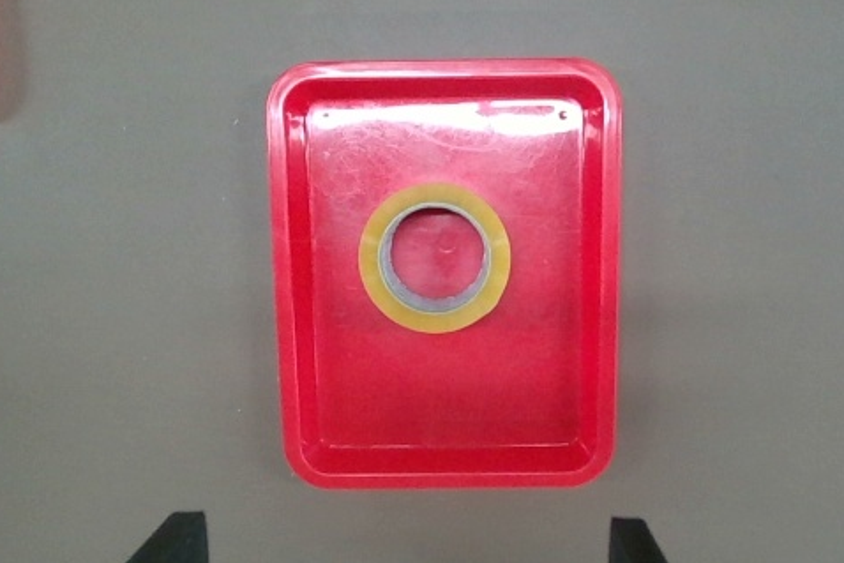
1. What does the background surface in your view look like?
It is a plain, grey surface.
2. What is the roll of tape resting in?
A red tray
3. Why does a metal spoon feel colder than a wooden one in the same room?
Metal conducts heat away from the skin faster than wood does.
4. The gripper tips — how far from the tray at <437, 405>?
16.0 inches.
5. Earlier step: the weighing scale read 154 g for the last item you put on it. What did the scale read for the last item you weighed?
The scale read 154 g.
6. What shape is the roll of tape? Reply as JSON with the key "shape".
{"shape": "ring"}
